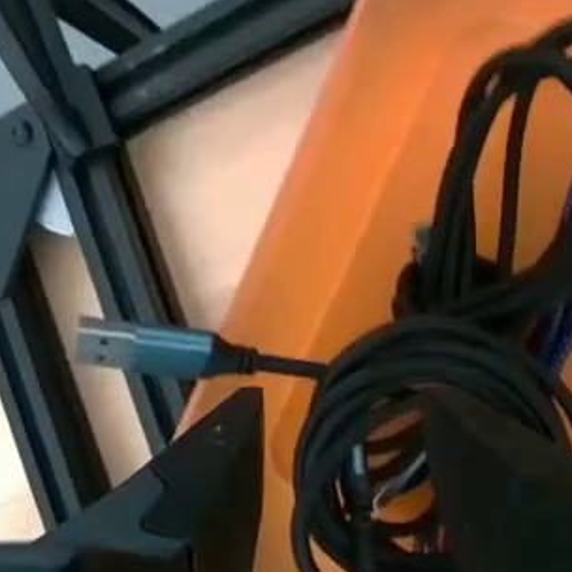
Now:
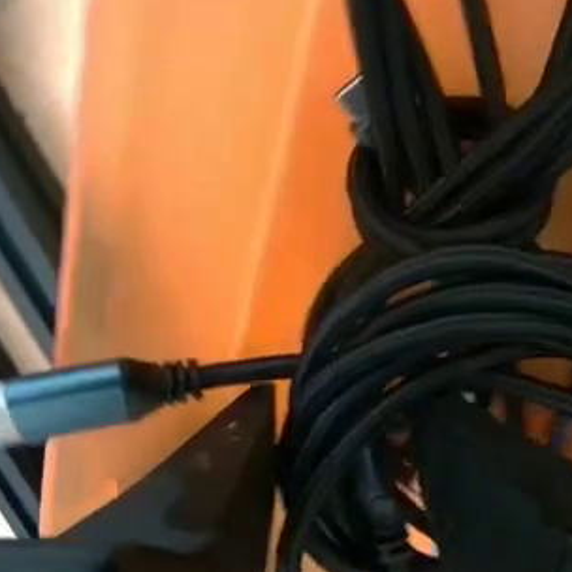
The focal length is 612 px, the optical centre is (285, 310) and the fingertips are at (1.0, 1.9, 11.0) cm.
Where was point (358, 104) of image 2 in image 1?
[423, 238]
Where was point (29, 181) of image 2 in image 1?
[149, 260]
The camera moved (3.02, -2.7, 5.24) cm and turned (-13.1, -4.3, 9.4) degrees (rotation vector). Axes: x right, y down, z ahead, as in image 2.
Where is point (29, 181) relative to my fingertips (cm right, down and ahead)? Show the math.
Match in image 1: (149, 260)
Lens distortion: small
With the camera's turn undone = (149, 260) rotated by (13.1, 4.3, -9.4) degrees = (174, 137)
Shift in x = 174 - 29 = 145 px
Pixels from centre = 174 - 285 = -111 px
Depth = (focal length * move right - pixels from centre * move ahead) / shift = (612 * 3.02 - (-111) * 5.24) / 145 = (1848.24 - (-581.64)) / 145 = 2429.88 / 145 = 16.8 cm
Right of the camera = (x - centre x) * depth / focal length = (29 - 285) * 16.8 / 612 = -7.0 cm
Down from the camera = (y - centre y) * depth / focal length = (181 - 310) * 16.8 / 612 = -3.5 cm
Offset = (right, down, depth) - fingertips = (-7.0, -3.5, 16.8) - (1.0, 1.9, 11.0) = (-8.0, -5.4, 5.8) cm
Between the fingers? no
